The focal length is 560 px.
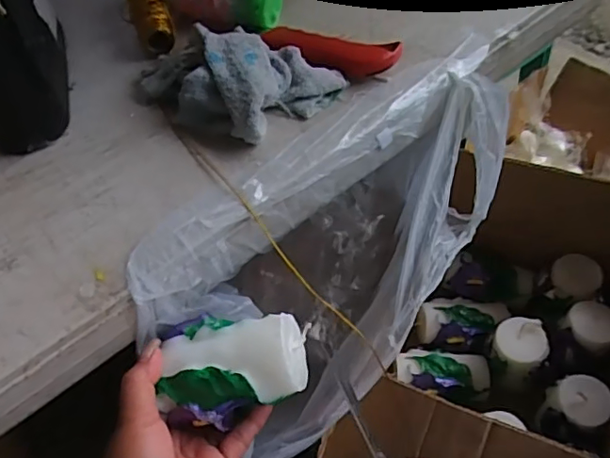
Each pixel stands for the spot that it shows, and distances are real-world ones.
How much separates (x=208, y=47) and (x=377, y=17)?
0.571ft

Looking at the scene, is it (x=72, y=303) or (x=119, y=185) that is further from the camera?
(x=119, y=185)

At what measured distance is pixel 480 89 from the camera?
1.490 ft

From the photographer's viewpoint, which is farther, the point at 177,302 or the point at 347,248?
the point at 347,248

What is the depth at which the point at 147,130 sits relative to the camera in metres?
0.439

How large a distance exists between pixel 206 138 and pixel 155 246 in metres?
0.099

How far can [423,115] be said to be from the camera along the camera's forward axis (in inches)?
17.61

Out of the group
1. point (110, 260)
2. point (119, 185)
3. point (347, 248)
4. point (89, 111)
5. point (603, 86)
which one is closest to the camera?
point (110, 260)

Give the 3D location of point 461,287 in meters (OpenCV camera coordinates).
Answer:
(0.202, 0.076, 0.720)

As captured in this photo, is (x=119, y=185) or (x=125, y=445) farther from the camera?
(x=119, y=185)

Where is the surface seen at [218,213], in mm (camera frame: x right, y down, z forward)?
(-59, -11, 382)

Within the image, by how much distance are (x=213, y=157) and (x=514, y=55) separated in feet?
0.940

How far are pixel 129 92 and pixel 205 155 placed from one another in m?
0.108

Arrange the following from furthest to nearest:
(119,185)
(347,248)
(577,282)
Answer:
(577,282)
(347,248)
(119,185)

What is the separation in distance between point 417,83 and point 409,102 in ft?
0.069

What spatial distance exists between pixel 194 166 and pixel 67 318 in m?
0.137

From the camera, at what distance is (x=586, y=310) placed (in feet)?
1.999

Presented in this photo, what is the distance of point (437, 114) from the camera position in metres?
0.464

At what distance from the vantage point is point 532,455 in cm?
46.9

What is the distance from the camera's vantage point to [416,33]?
483 millimetres

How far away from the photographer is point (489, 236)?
71.2 cm

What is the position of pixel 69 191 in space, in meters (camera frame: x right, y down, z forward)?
(-0.169, -0.027, 0.400)

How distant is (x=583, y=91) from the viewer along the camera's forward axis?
1.096 meters
